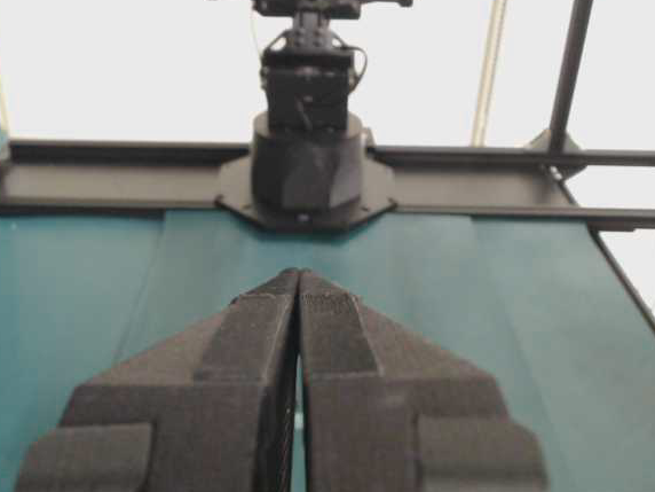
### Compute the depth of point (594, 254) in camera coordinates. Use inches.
25.4 inches

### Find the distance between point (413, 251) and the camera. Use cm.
63.7 centimetres

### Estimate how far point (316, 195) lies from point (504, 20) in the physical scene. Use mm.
408 millimetres

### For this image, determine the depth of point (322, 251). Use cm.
63.3 centimetres

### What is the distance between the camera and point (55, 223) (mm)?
669 millimetres

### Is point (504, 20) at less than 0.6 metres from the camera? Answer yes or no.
no

